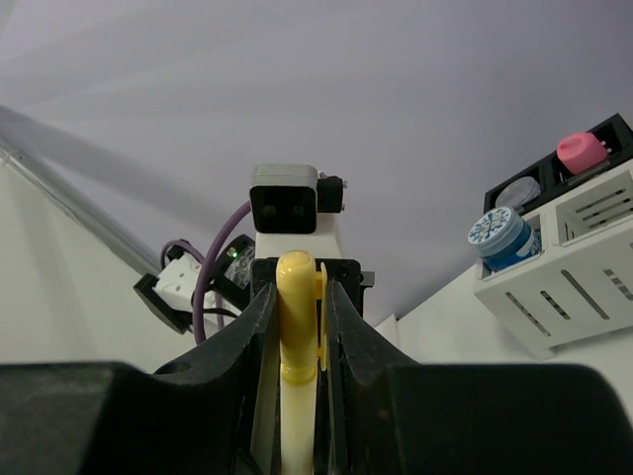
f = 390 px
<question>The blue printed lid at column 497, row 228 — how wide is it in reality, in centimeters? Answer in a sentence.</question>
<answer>The width of the blue printed lid at column 497, row 228 is 5.8 centimetres.</answer>
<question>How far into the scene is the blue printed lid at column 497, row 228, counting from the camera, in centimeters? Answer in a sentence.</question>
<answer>The image puts the blue printed lid at column 497, row 228 at a depth of 43.0 centimetres.</answer>
